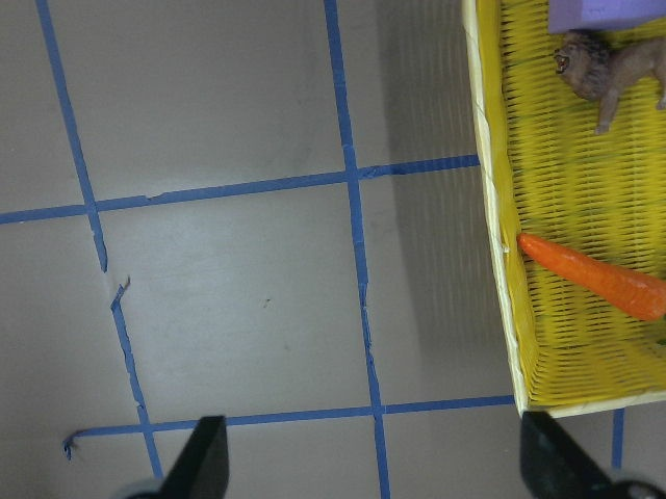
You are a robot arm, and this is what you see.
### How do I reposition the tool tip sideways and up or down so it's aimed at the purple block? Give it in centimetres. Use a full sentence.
In the plane normal to the approach direction, the tool must move to align with the purple block by 15.2 cm to the right and 20.5 cm up.

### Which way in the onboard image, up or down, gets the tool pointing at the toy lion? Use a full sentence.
In the camera picture, the jaws need to travel toward the toy lion by going up.

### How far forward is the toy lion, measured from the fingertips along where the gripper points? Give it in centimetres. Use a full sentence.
The forward offset of the toy lion from the gripper's fingertips along the gripper's pointing direction is 21.7 cm.

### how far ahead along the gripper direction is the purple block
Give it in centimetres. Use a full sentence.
Ignoring sideways offset, the purple block is ahead of the fingertips along the tool axis by 20.3 cm.

